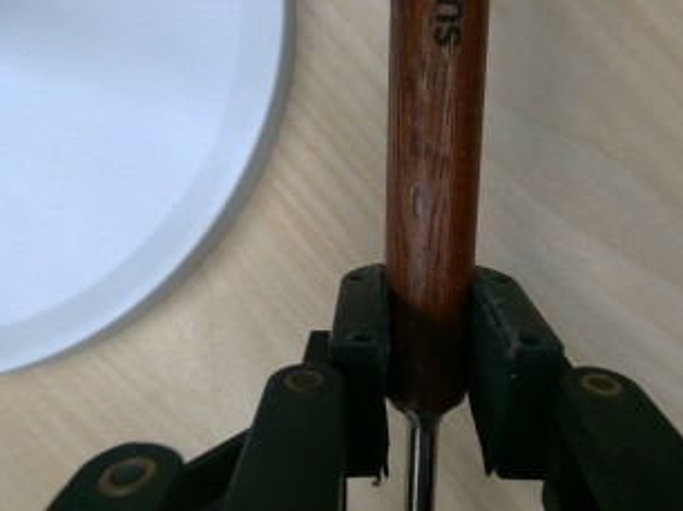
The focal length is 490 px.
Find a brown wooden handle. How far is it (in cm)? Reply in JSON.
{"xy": [438, 27], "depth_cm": 8.0}
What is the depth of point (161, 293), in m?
0.140
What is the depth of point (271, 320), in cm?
14.4
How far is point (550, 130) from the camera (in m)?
0.142
